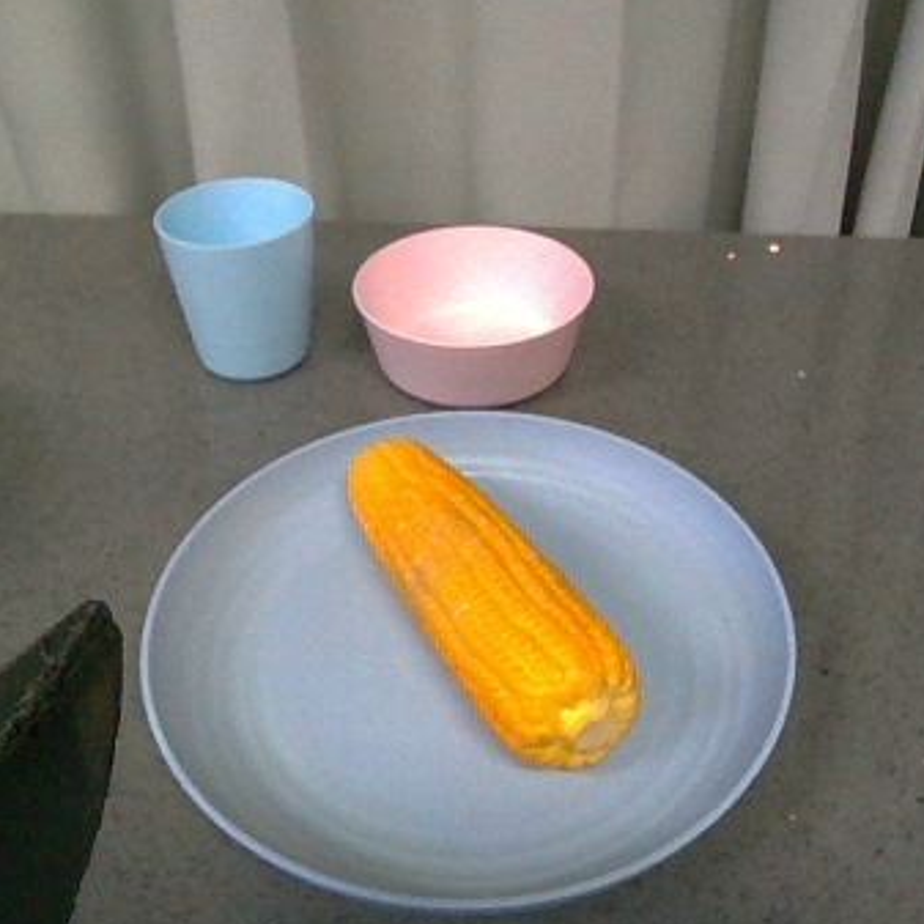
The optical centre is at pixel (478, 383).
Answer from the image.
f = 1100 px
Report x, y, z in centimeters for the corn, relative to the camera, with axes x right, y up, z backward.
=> [1.8, -8.5, -34.0]
